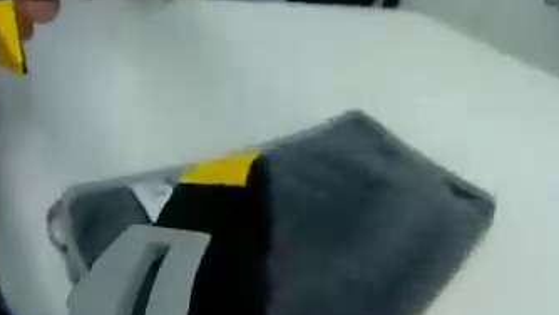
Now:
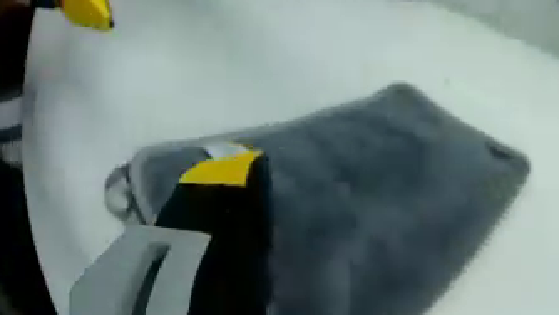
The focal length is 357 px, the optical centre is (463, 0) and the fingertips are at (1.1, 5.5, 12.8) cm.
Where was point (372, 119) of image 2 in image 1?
[324, 150]
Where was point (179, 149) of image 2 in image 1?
[107, 188]
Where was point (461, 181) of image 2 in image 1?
[418, 220]
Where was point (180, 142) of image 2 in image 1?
[110, 180]
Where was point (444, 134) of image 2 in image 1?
[400, 169]
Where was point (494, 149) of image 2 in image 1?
[456, 187]
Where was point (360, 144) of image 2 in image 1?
[310, 177]
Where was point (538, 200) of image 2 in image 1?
[504, 240]
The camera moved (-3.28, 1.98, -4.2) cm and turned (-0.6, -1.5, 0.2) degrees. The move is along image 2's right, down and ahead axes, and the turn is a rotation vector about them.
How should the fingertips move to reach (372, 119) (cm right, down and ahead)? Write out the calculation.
Same point in image 1: (324, 150)
Lens distortion: too large to triangulate
Estimated depth ~ 32.9 cm
Right of the camera ~ -9.0 cm
Down from the camera ~ 11.7 cm
From the fingertips = (right, down, depth) - fingertips = (-9.0, 11.7, 32.9) - (1.1, 5.5, 12.8) = (-10.1, 6.2, 20.1) cm
Would the fingertips close on that exact spot? no
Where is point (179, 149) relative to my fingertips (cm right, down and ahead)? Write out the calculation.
Same point in image 1: (107, 188)
Lens distortion: too large to triangulate
Estimated depth ~ 16.0 cm
Right of the camera ~ -18.4 cm
Down from the camera ~ 9.7 cm
From the fingertips = (right, down, depth) - fingertips = (-18.4, 9.7, 16.0) - (1.1, 5.5, 12.8) = (-19.5, 4.2, 3.2) cm
Would the fingertips close on that exact spot? no
